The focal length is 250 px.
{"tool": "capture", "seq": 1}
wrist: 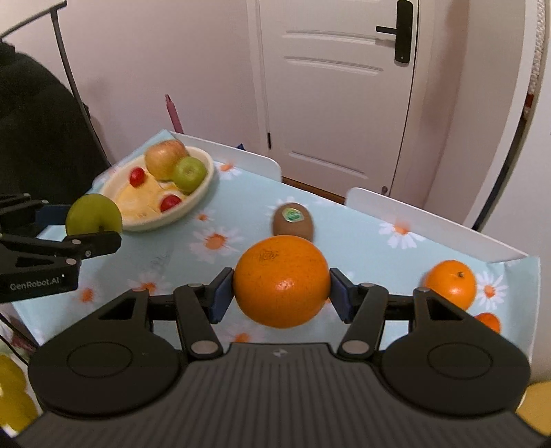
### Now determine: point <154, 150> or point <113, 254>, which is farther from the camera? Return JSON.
{"estimate": "point <154, 150>"}

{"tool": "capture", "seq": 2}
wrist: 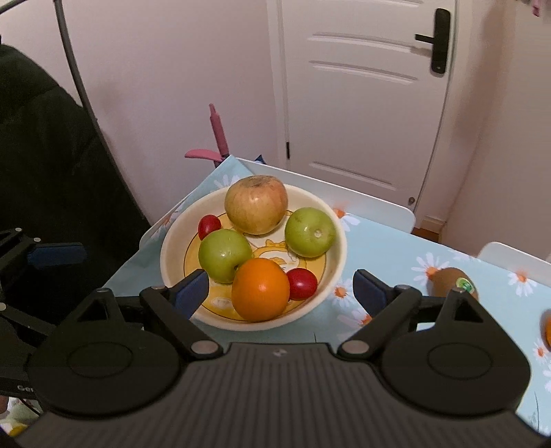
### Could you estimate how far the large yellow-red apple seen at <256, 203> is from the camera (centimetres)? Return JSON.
{"estimate_cm": 27.1}

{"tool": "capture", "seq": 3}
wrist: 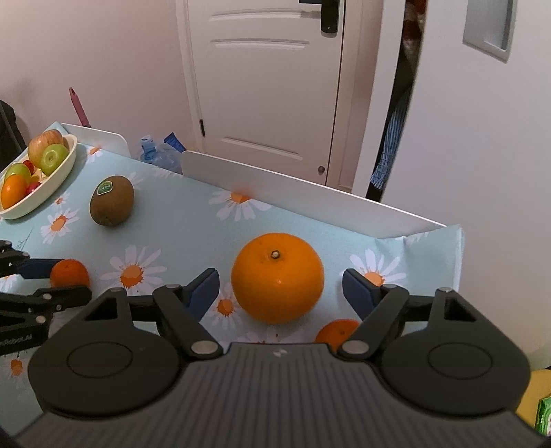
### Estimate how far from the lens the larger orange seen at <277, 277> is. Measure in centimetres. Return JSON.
{"estimate_cm": 14.5}

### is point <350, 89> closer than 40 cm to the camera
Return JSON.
{"estimate": false}

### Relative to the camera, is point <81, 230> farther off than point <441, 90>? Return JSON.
{"estimate": true}

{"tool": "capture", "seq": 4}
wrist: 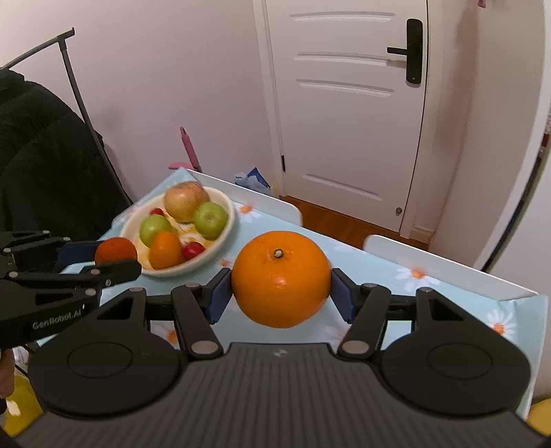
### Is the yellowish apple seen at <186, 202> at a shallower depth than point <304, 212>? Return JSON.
{"estimate": true}

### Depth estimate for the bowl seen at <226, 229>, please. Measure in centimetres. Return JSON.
{"estimate_cm": 36.0}

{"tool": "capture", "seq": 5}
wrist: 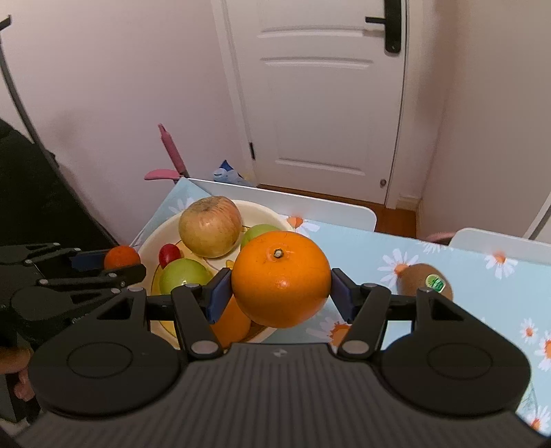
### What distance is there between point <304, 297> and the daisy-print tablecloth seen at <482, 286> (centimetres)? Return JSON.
{"estimate_cm": 26.1}

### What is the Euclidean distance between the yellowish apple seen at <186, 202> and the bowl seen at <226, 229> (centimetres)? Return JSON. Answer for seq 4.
{"estimate_cm": 8.6}

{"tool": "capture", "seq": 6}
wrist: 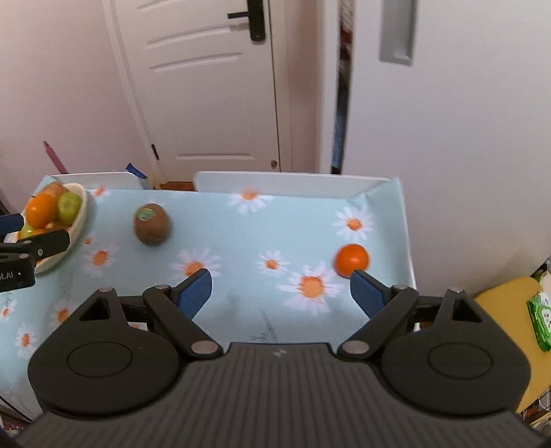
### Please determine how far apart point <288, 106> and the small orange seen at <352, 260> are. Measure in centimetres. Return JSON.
{"estimate_cm": 103.7}

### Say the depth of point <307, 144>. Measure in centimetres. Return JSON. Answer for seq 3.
{"estimate_cm": 121.2}

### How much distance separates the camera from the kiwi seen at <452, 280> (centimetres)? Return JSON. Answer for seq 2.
{"estimate_cm": 21.0}

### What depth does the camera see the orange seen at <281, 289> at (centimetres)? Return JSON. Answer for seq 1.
{"estimate_cm": 11.4}

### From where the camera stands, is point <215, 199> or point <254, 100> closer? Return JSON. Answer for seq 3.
{"estimate": "point <215, 199>"}

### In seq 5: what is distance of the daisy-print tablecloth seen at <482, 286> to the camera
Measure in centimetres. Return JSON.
{"estimate_cm": 22.5}

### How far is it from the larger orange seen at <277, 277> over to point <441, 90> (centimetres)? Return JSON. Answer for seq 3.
{"estimate_cm": 20.3}

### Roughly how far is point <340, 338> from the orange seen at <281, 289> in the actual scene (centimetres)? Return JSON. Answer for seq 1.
{"estimate_cm": 14.4}

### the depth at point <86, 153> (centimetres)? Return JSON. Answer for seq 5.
{"estimate_cm": 57.4}

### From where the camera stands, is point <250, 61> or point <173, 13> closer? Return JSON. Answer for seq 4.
{"estimate": "point <173, 13>"}

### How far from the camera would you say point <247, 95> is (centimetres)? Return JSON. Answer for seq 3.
{"estimate_cm": 115.7}

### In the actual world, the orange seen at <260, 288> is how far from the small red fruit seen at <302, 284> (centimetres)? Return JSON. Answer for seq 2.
{"estimate_cm": 4.6}

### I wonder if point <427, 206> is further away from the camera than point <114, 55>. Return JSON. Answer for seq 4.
{"estimate": true}

